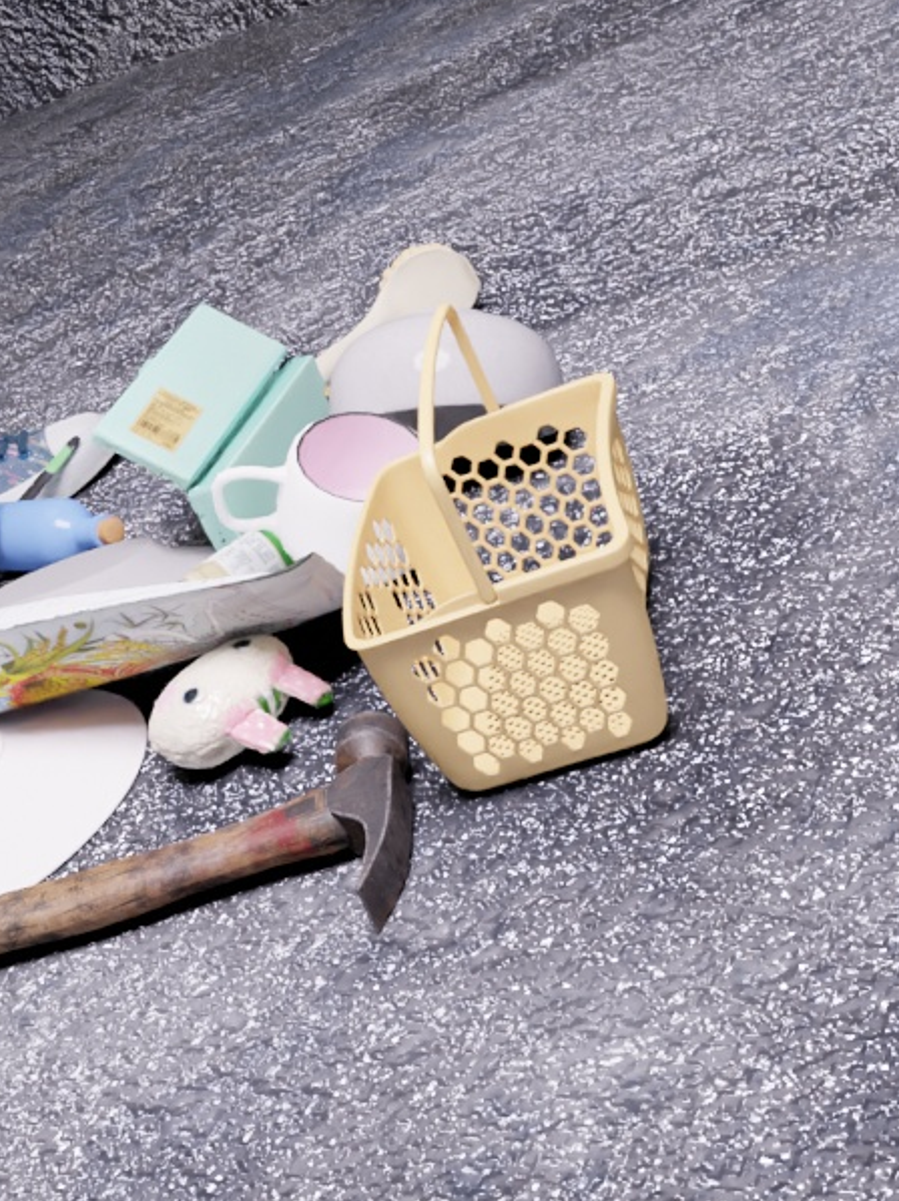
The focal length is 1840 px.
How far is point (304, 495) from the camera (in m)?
0.95
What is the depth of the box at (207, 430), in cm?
113.3
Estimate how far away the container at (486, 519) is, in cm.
80.5
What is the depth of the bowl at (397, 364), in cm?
104.9
